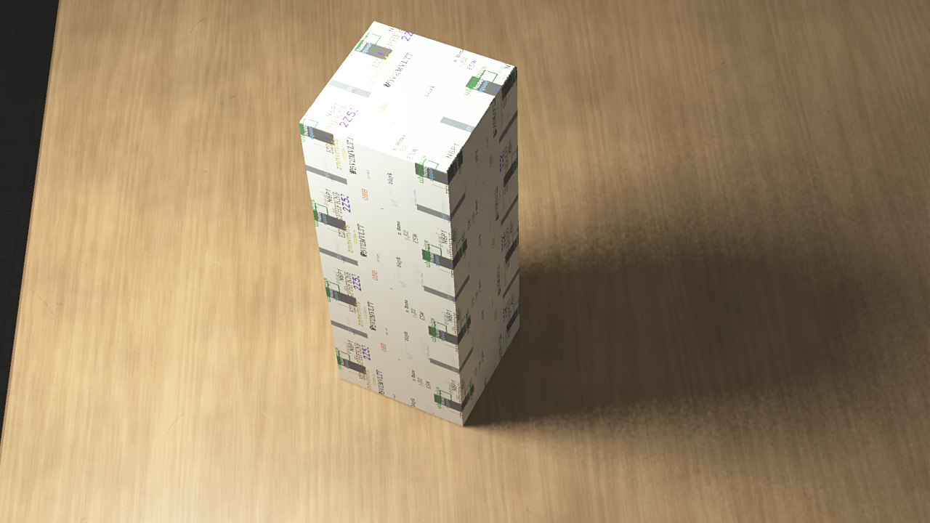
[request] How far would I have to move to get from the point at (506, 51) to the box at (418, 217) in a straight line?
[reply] 30.6cm
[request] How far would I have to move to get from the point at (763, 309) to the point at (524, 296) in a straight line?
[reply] 12.6cm
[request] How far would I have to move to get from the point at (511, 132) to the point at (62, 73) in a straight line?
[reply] 37.0cm
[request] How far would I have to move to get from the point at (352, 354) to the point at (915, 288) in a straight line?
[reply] 30.0cm
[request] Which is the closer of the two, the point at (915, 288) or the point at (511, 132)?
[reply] the point at (511, 132)
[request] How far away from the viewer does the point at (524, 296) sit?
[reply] 87.2cm
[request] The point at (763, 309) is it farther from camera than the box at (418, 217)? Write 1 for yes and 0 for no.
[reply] 1
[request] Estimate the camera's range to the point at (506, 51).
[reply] 98.8cm
